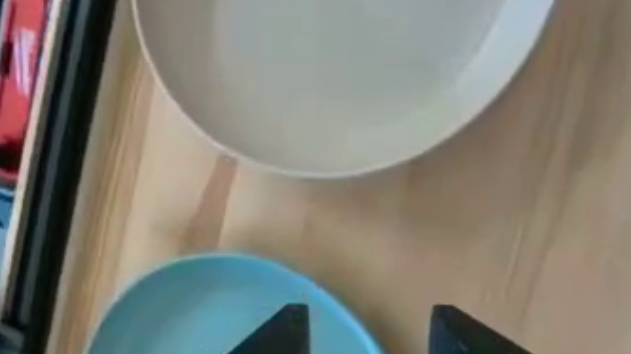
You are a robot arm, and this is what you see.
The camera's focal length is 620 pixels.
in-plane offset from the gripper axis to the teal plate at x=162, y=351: left: 4 inches; down: 5 inches
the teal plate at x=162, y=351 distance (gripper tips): 10 inches
